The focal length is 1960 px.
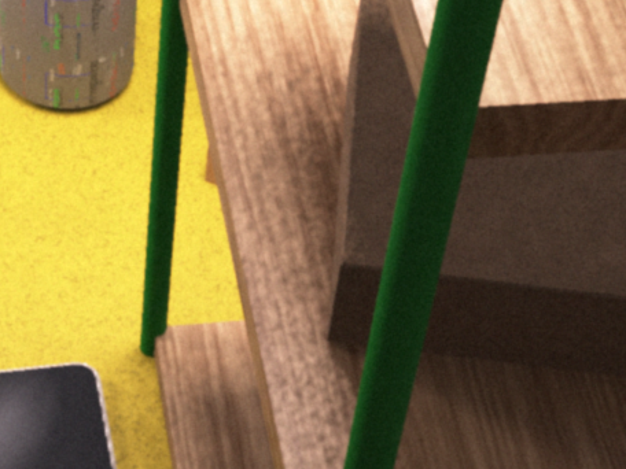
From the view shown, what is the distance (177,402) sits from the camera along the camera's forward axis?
0.878 meters

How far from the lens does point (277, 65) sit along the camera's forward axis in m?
0.711

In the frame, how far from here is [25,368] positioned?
35.10 inches

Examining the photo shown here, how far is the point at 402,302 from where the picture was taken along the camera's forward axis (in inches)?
16.65

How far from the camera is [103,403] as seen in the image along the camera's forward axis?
883mm

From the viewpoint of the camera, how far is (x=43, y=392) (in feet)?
2.894

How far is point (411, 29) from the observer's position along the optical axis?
41.0 cm

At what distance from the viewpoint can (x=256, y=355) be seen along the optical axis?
631 mm

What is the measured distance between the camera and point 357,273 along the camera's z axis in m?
0.601

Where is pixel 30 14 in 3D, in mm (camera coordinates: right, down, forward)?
(-139, -109, 963)
